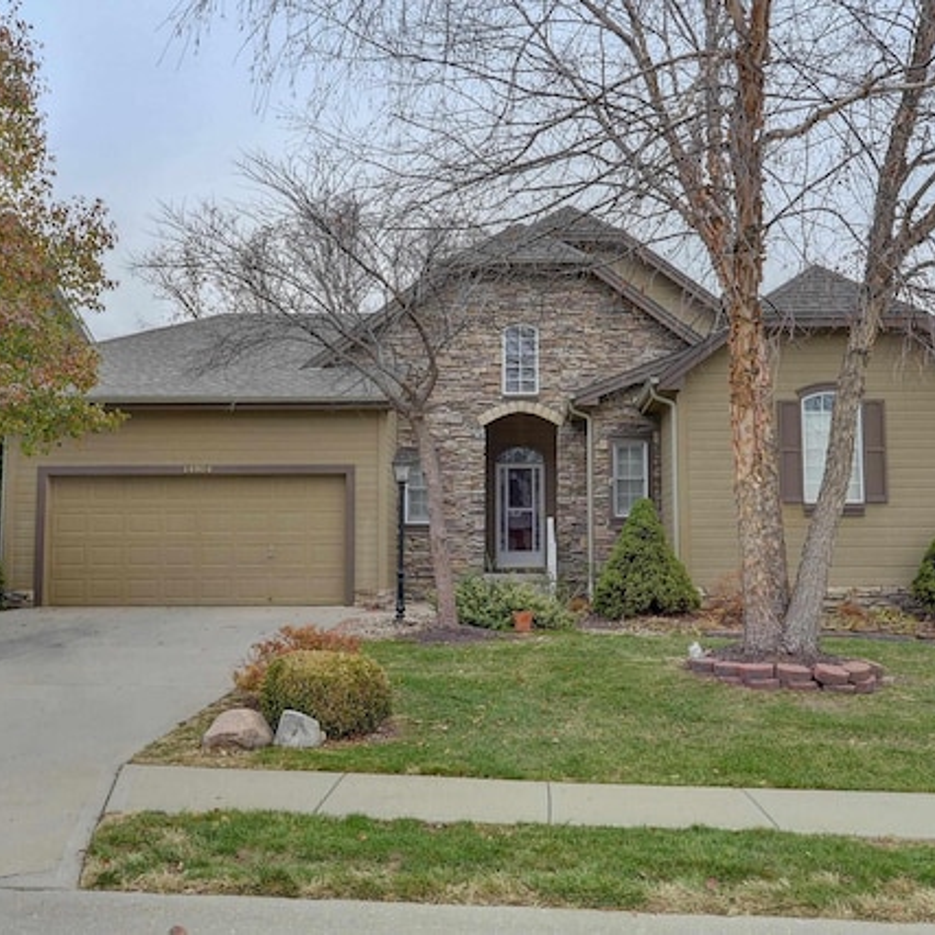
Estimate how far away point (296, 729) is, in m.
6.21
